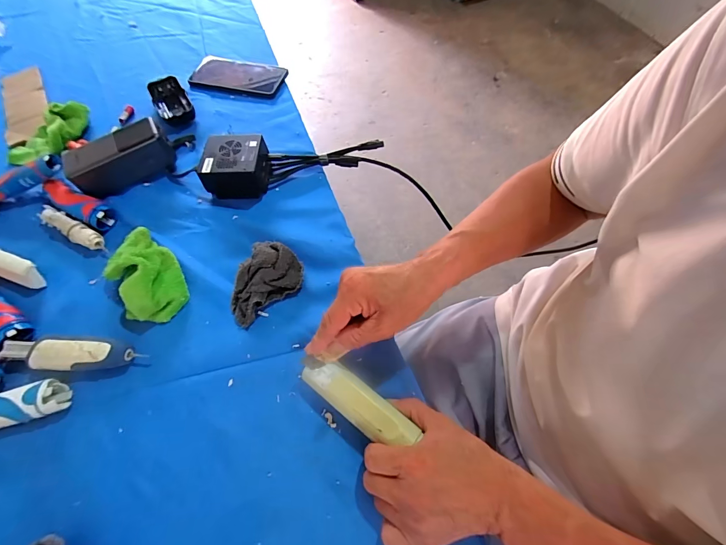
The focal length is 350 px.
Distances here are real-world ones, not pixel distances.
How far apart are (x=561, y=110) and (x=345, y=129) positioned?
86.3cm

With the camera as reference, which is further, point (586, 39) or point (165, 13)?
point (586, 39)

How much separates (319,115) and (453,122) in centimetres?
55.6

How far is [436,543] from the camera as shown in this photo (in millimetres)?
267

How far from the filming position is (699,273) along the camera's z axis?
0.21 meters

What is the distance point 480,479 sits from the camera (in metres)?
0.28

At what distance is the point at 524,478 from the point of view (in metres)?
0.28

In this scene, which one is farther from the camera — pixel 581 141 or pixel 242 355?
pixel 242 355

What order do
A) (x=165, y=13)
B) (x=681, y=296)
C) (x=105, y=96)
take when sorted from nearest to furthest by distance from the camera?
1. (x=681, y=296)
2. (x=105, y=96)
3. (x=165, y=13)

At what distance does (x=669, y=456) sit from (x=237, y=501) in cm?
35.6

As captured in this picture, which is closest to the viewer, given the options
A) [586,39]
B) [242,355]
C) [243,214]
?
[242,355]

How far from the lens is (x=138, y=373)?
0.37 meters

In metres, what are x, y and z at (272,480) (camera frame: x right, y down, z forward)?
(-0.084, 0.192, 0.320)

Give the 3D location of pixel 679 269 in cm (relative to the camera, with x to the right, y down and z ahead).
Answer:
(19.9, -0.2, 22.0)

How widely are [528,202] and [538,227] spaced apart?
0.104 feet

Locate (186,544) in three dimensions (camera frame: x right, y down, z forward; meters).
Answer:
(-0.152, 0.233, 0.299)

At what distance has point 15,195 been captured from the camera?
483 millimetres

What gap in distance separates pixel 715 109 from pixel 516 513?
295mm

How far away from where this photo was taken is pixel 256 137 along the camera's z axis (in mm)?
471

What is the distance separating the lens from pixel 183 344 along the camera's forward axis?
1.258ft

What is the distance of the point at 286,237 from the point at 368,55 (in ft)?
5.03

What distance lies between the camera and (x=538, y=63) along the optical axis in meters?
1.53
